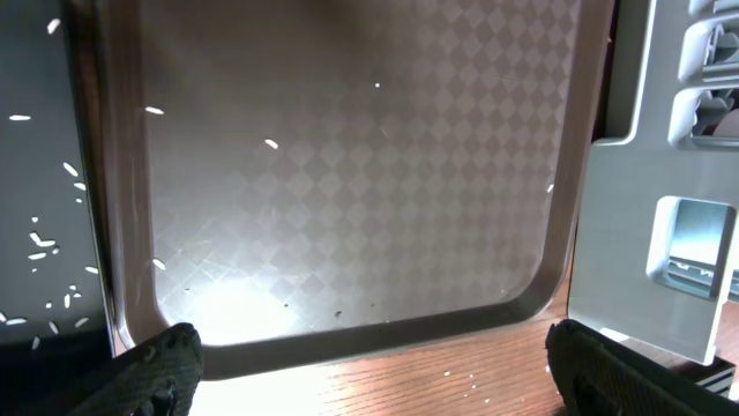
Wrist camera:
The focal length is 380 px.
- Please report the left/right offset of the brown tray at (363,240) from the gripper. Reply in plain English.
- Around 0.2 in left.
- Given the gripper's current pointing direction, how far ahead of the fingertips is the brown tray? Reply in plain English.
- Still 5.1 in.
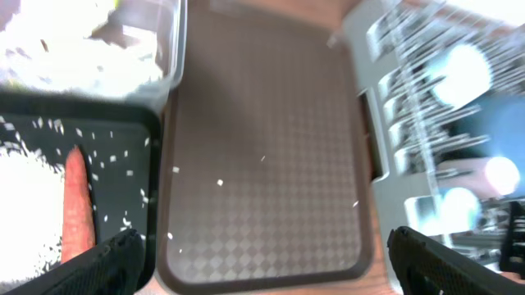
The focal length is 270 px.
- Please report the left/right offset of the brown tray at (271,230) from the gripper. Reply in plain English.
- Around 0.3 in right.
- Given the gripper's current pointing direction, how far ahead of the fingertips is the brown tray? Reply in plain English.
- Still 7.5 in.
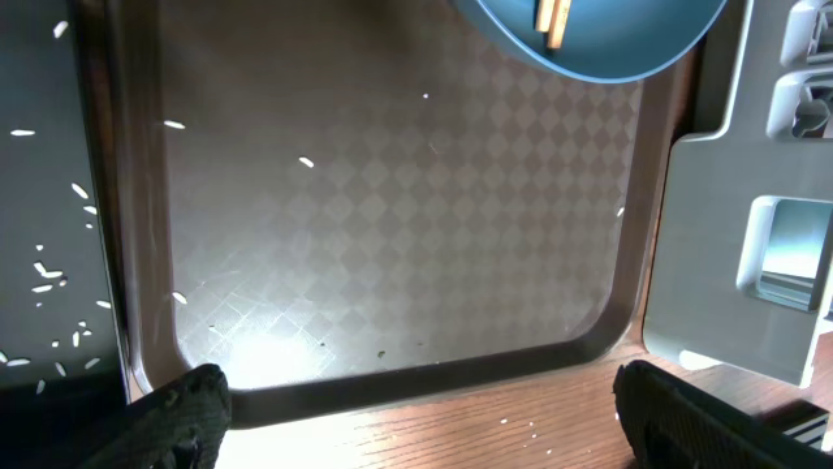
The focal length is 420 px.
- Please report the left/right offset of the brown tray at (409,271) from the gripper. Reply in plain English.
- Around 0.2 in left.
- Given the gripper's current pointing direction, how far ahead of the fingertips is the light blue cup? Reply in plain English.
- Still 7.3 in.
